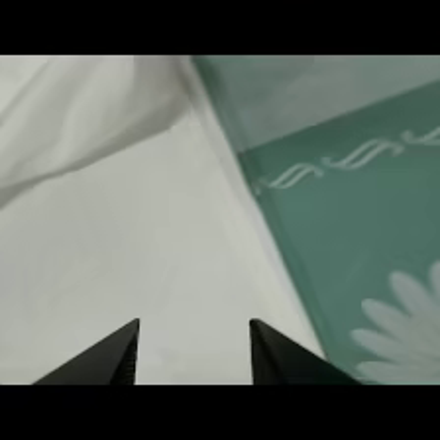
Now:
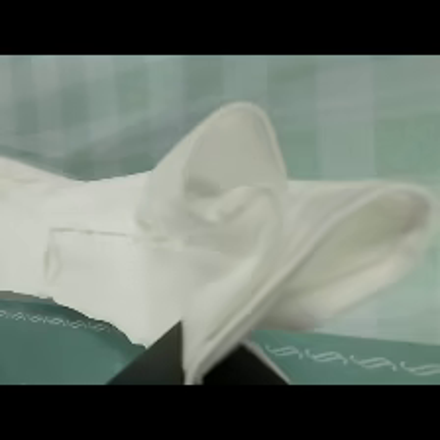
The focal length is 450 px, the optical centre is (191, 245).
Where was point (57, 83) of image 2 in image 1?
out of view
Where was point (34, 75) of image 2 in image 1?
out of view
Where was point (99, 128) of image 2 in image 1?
out of view
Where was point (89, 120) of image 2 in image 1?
out of view
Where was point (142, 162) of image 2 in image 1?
out of view
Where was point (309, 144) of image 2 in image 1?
out of view
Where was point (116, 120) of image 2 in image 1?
out of view
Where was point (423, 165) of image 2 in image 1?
out of view
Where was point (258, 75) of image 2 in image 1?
out of view
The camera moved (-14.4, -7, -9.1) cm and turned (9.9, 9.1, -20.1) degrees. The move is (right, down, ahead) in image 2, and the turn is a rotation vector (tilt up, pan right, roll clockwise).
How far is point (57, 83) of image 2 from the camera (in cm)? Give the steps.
Match in image 1: out of view, so can't triangulate
Depth ~ 47.3 cm
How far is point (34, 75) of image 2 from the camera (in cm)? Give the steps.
Match in image 1: out of view, so can't triangulate
Depth ~ 49.2 cm
